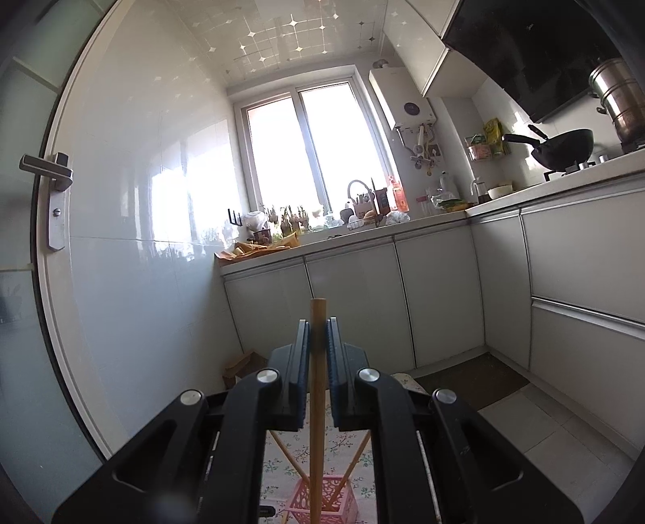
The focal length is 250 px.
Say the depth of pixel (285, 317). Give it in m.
1.084
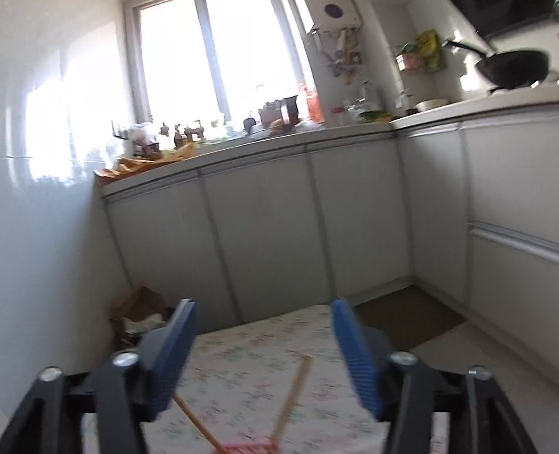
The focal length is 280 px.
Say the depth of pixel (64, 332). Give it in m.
0.502
